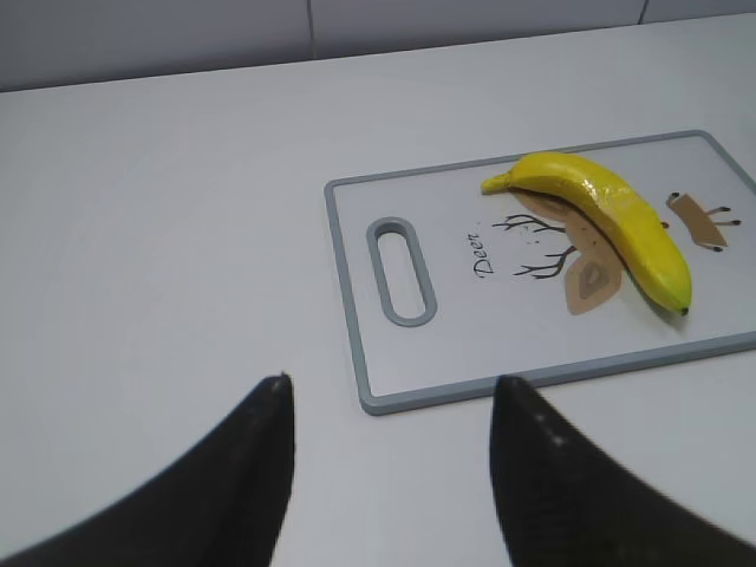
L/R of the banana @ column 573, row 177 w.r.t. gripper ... right
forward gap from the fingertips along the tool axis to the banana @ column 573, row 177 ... 36.0 centimetres
